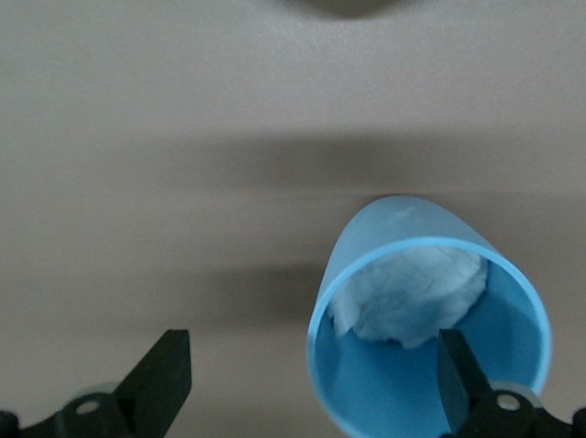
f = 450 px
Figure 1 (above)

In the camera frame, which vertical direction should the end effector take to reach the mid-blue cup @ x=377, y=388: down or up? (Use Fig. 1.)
Down.

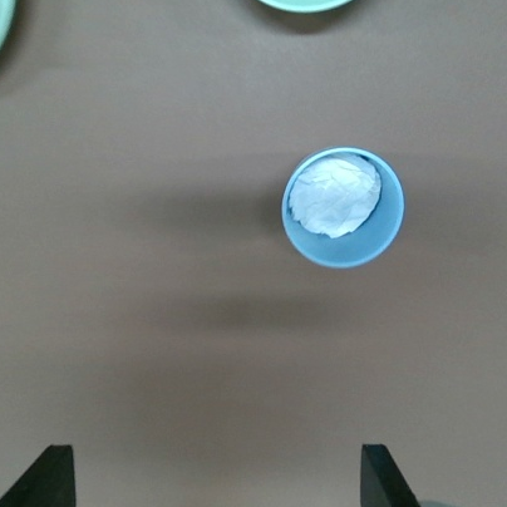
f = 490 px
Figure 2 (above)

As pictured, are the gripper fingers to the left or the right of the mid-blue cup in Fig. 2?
Left.

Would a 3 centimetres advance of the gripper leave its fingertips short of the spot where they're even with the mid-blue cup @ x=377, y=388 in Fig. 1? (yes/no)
No.

